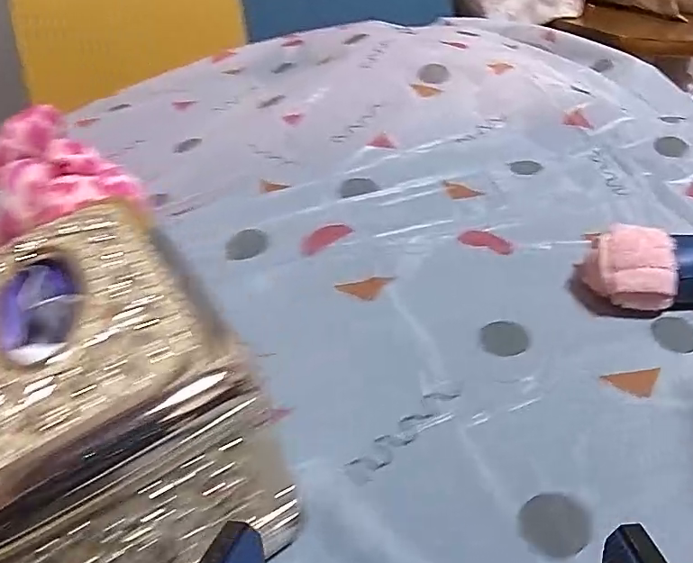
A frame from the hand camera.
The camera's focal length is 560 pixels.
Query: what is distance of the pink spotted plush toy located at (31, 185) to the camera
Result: 24.2 centimeters.
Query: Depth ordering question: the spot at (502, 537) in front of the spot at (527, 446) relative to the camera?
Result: Yes.
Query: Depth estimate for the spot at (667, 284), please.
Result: 26.7 centimeters.
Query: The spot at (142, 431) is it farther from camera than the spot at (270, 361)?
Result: No.
